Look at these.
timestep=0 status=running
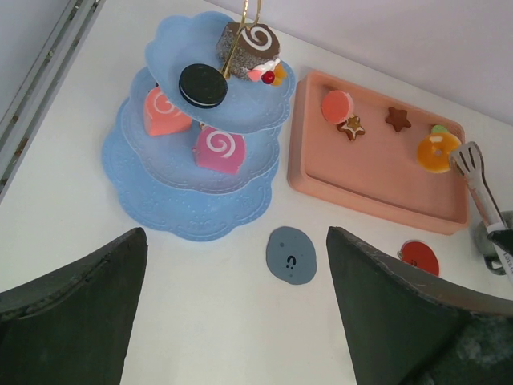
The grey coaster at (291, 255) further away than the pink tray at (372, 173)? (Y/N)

N

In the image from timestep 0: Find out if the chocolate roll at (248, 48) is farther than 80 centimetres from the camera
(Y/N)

N

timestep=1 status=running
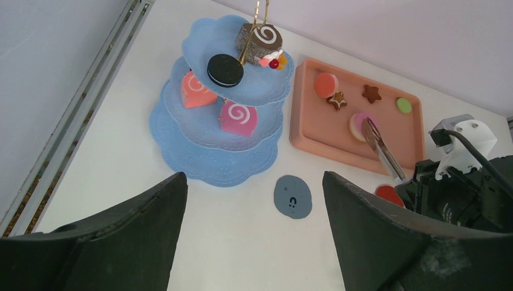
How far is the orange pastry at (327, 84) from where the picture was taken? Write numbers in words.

sixty centimetres

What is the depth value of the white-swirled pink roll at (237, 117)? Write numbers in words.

forty centimetres

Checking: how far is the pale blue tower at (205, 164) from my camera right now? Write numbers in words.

forty-nine centimetres

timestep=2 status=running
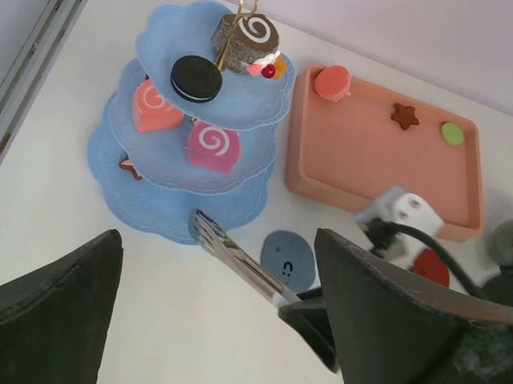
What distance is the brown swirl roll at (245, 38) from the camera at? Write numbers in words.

thirty-four centimetres

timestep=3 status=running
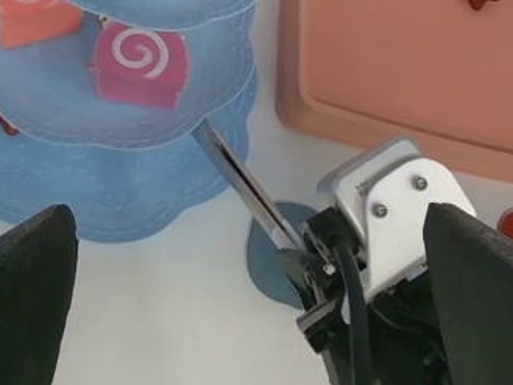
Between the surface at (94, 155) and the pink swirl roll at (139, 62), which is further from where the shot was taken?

the surface at (94, 155)

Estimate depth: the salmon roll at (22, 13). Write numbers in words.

thirty-nine centimetres

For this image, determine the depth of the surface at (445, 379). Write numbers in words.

twenty-nine centimetres

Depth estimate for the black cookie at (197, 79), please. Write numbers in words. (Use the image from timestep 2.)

thirty-two centimetres

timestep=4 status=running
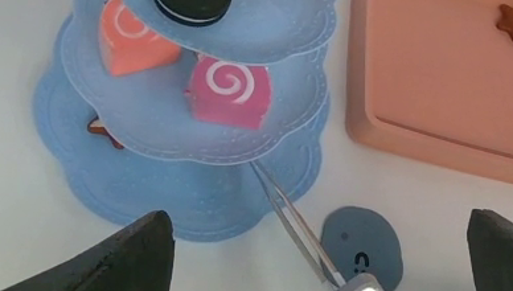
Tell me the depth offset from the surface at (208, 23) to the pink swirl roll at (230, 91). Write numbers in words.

seven centimetres

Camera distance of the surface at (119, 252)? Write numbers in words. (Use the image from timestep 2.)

fourteen centimetres

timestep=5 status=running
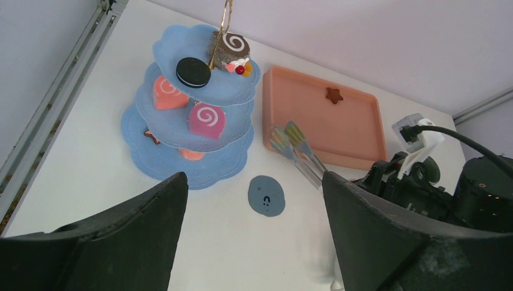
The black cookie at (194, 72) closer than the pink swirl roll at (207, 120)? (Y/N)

Y

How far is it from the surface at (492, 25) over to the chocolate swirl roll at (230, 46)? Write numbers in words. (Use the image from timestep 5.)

sixty-nine centimetres

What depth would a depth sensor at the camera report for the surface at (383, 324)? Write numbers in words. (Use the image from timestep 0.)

nine centimetres

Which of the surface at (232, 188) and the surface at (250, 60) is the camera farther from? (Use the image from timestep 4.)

the surface at (232, 188)

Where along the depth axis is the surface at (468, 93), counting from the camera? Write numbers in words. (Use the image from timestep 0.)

seventy-six centimetres

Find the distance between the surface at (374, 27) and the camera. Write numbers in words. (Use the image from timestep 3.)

sixty-three centimetres

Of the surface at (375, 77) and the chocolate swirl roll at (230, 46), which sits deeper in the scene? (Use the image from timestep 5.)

the surface at (375, 77)

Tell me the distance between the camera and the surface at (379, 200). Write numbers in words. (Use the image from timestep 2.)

twenty-seven centimetres

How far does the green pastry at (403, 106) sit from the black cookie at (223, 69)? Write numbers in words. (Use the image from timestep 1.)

fifty-five centimetres

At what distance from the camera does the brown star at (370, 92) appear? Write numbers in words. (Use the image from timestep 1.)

sixty-six centimetres

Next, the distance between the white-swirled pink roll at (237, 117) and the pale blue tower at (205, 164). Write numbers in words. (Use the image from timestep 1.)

fourteen centimetres

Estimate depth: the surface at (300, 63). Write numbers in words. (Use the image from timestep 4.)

forty-six centimetres

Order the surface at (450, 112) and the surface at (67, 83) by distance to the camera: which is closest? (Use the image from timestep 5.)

the surface at (67, 83)

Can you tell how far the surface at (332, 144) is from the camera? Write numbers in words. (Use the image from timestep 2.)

sixty-one centimetres

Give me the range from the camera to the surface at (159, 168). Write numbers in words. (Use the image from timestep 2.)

forty centimetres

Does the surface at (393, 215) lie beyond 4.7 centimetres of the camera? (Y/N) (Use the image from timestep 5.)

Y

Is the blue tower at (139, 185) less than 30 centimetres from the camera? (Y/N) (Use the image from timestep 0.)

N

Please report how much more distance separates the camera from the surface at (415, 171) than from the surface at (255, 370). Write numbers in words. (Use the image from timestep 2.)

eighteen centimetres

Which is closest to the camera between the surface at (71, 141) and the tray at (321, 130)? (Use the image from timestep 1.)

the surface at (71, 141)

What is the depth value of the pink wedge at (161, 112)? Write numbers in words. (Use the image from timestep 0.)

thirty-nine centimetres

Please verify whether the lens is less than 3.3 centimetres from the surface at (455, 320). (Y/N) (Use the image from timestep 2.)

N

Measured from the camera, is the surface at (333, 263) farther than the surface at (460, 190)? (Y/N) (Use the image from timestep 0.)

N

